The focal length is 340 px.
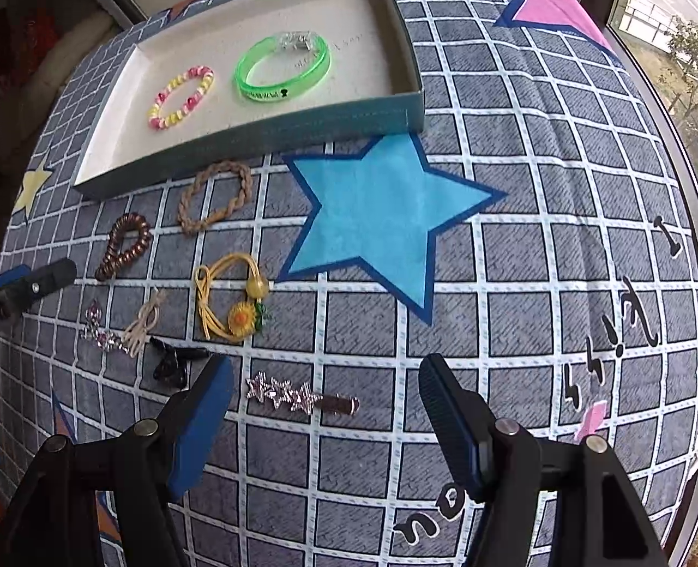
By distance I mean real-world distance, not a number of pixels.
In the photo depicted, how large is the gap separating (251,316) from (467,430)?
134 millimetres

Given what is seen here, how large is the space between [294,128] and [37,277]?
0.185 meters

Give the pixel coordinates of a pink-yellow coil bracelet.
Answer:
(181,98)

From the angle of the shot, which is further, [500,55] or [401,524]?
[500,55]

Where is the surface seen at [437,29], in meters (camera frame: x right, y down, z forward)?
(0.079, -0.211, 0.215)

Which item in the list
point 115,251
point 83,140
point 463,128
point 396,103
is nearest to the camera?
point 396,103

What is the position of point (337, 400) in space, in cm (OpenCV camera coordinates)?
(-0.6, 6.1, 16.8)

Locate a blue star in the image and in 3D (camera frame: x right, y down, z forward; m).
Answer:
(382, 213), at (0.019, -0.039, 0.187)

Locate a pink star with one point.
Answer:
(546, 1)

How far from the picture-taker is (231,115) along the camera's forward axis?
0.731ft

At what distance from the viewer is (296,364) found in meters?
0.176

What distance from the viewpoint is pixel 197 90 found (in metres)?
0.230

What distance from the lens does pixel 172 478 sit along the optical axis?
0.060 meters

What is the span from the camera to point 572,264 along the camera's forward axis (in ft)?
0.521

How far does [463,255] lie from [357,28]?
0.214 metres

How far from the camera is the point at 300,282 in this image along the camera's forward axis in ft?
0.613

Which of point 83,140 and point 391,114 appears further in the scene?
point 83,140

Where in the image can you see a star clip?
[301,396]

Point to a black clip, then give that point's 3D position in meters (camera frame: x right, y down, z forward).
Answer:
[175, 361], at (-0.100, 0.046, 0.174)

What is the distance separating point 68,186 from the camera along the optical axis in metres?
0.263

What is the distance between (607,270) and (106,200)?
386 millimetres

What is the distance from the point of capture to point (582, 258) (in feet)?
0.523

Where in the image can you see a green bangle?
(283, 68)
